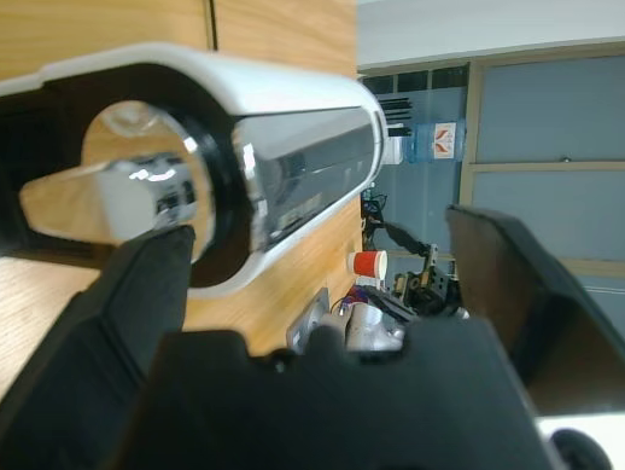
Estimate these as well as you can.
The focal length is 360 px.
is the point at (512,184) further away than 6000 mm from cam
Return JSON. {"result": false}
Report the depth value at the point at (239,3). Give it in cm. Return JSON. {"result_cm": 45.6}
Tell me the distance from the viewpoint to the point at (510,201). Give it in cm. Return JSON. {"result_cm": 259.7}
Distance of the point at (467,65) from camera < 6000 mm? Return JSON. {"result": true}
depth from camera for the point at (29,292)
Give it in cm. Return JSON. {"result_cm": 25.0}
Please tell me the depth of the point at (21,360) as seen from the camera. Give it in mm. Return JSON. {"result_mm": 245}
